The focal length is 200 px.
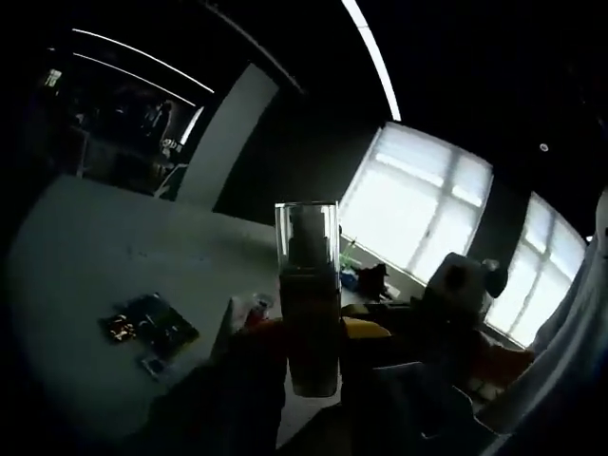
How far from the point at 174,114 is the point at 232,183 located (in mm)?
2331

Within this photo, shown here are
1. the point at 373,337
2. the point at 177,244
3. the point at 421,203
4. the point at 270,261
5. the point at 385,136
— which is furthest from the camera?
the point at 385,136

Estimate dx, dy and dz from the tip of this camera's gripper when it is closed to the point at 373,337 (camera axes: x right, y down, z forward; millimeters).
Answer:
(32, -2, -49)

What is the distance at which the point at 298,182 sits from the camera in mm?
2982

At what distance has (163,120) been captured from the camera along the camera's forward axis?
2.975m

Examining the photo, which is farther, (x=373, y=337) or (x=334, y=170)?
(x=334, y=170)

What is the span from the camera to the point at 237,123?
2615 millimetres

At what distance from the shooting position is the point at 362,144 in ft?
8.641

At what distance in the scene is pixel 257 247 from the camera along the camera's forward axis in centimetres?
108.9

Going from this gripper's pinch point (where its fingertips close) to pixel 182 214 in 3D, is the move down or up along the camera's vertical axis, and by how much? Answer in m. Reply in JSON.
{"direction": "up", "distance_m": 0.123}

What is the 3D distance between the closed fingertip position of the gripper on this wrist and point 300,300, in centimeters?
3.2

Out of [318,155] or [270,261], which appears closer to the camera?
[270,261]

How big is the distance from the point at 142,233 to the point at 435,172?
286.8 centimetres

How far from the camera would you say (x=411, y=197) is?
2290mm

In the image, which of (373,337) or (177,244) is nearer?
(373,337)

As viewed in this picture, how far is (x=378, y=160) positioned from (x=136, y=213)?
2.754m

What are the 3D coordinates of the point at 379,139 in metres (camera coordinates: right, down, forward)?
(1.047, -1.298, 2.614)

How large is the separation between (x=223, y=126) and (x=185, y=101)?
6.848 feet

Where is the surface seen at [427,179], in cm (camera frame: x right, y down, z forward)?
(153.1, -62.7, 221.1)

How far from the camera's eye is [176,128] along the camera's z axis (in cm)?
333.2

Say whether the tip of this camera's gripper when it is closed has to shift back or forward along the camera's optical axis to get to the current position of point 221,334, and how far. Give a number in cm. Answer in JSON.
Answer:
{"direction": "forward", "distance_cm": 16.1}

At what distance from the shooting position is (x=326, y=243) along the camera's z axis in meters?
0.092

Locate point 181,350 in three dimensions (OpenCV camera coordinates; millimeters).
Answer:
(-247, 239, 281)

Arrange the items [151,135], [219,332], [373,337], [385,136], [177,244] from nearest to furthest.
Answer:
[373,337] → [219,332] → [177,244] → [385,136] → [151,135]

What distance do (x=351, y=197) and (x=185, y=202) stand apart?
2461mm

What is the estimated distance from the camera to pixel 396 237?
2324mm

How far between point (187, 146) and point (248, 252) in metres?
2.547
